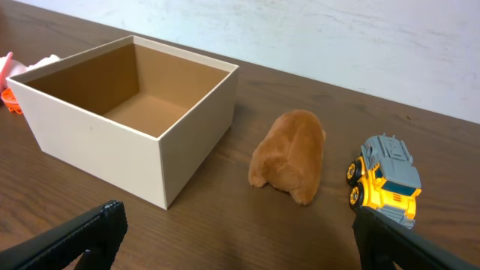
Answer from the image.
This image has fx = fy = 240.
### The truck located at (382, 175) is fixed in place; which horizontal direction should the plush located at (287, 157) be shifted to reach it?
Right

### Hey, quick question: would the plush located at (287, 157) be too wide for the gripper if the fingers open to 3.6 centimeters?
Yes

